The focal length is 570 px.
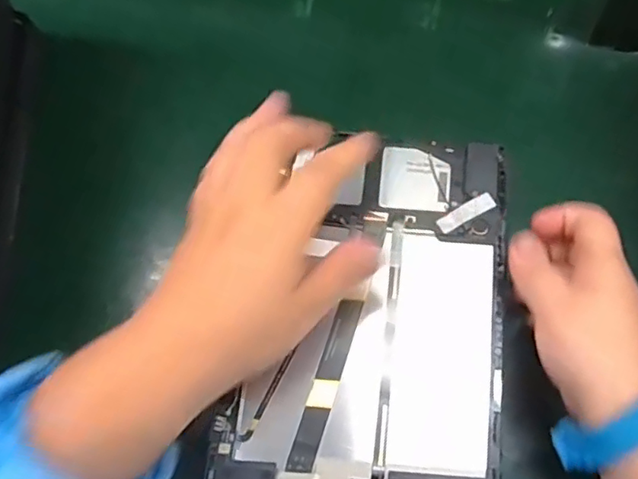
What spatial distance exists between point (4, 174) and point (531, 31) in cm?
38.6

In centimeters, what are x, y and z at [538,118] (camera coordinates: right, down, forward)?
(16.9, -9.3, 42.6)

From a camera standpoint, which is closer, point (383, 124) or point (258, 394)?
point (258, 394)

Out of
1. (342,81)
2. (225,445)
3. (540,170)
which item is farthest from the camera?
(342,81)

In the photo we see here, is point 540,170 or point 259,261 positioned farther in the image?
point 540,170

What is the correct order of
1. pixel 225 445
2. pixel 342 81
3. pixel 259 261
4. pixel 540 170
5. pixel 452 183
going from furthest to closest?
pixel 342 81 → pixel 540 170 → pixel 452 183 → pixel 225 445 → pixel 259 261

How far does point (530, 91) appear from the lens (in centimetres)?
43.1

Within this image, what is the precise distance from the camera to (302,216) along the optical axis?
270 millimetres

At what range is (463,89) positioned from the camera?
44.6cm

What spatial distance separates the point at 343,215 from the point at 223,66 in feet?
0.632

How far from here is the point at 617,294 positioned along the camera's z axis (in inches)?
10.08

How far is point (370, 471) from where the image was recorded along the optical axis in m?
0.281

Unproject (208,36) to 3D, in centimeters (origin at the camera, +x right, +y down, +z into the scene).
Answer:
(-7.9, -15.1, 47.2)

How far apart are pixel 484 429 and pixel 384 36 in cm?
31.7

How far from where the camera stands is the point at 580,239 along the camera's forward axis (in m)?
0.288

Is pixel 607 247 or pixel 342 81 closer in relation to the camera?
pixel 607 247

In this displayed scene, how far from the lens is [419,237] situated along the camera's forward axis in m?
0.328

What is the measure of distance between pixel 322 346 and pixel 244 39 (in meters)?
0.270

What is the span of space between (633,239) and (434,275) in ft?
0.522

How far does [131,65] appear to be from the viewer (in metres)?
0.464

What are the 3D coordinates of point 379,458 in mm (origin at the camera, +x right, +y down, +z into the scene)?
(31, 113, 284)

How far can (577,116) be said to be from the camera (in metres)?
0.417

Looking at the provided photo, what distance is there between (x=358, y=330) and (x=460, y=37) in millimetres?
265
